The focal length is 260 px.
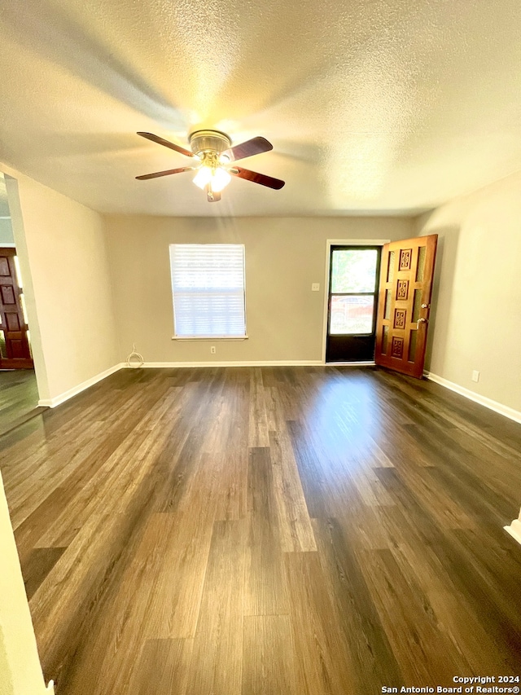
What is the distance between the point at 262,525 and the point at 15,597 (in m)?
1.08

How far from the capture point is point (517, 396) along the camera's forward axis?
2.68 metres

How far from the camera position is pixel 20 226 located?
270cm

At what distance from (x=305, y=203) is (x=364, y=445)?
124 inches

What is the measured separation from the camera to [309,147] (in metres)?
2.18

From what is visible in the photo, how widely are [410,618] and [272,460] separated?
3.72ft

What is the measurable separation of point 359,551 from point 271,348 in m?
3.44

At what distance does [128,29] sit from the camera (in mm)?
1199

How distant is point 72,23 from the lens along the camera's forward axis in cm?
117

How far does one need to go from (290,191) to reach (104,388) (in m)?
3.59

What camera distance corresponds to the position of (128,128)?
6.15 ft

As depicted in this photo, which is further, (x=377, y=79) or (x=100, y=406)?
(x=100, y=406)

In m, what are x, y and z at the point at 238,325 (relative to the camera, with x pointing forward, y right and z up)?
(4.52, -0.38, 0.39)

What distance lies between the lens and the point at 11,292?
14.0 ft

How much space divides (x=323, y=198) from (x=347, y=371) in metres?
2.60

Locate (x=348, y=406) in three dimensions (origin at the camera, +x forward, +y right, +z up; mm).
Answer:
(2990, 1016, -690)

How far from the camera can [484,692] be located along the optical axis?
0.85m

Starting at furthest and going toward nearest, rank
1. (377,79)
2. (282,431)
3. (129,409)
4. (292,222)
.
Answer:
(292,222), (129,409), (282,431), (377,79)

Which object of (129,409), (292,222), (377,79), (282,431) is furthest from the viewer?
(292,222)

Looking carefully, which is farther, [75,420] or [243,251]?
[243,251]

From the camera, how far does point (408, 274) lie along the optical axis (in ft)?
12.7

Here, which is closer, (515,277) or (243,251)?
(515,277)

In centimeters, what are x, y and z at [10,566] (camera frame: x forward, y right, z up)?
(66, -64, -56)
